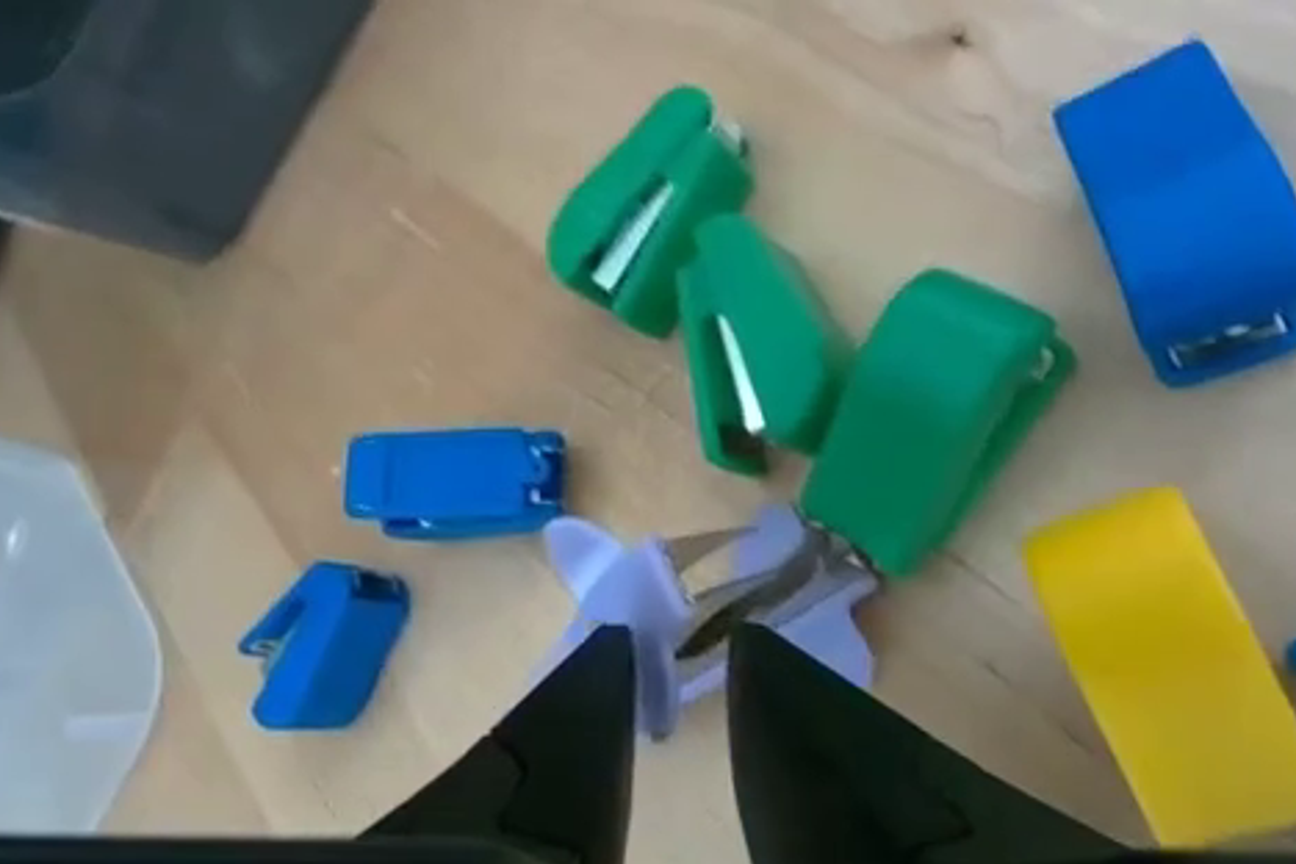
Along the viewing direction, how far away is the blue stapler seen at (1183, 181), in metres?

0.099 metres

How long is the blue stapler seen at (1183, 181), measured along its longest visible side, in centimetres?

3.9 centimetres

